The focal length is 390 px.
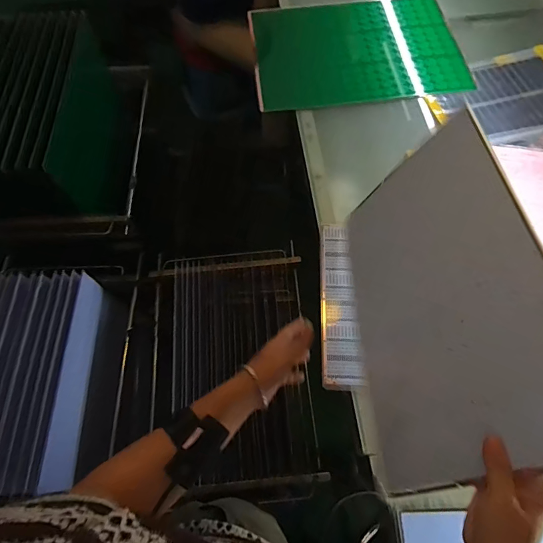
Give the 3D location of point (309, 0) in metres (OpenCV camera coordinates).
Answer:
(0.112, -0.792, 1.132)

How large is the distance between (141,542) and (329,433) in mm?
1045

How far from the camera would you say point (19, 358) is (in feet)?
2.671

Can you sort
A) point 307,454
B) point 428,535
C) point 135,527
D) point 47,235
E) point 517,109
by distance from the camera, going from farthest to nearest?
1. point 47,235
2. point 517,109
3. point 307,454
4. point 428,535
5. point 135,527

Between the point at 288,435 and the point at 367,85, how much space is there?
861 mm

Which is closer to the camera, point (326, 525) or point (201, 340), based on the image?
point (201, 340)

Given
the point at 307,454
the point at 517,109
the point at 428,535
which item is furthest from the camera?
the point at 517,109

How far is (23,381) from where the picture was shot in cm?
79.6

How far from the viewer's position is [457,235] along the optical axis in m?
0.499

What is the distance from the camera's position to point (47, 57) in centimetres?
92.5

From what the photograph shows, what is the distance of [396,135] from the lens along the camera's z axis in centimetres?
96.3

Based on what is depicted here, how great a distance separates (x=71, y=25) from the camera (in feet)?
3.265

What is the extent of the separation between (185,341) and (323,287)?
33.3 centimetres

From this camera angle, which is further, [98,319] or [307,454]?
[98,319]

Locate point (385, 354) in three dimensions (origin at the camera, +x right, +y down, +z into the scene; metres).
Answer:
(0.166, 0.121, 0.565)

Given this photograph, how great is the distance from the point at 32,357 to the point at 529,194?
1.111 meters

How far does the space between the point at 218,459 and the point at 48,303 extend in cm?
50.9

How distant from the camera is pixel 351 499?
1.124m

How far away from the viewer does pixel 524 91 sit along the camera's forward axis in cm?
95.6

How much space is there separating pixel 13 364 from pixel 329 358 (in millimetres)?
655

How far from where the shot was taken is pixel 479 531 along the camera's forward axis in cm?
36.0

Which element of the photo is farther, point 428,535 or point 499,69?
point 499,69

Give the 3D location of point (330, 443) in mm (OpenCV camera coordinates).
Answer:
(180, 525, 1185)
